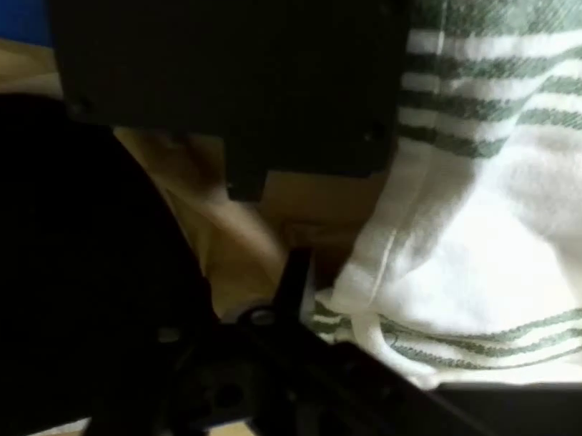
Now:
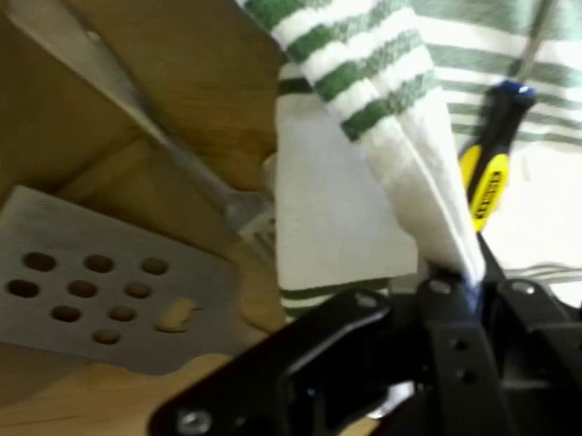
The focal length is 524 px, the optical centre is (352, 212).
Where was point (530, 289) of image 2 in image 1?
on the gripper
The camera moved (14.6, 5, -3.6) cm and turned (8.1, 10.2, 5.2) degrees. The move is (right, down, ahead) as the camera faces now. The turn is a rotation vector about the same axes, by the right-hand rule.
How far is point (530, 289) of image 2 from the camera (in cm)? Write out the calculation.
Match in image 1: it moves with the camera, so can't triangulate
Estimated depth ~ 12.7 cm
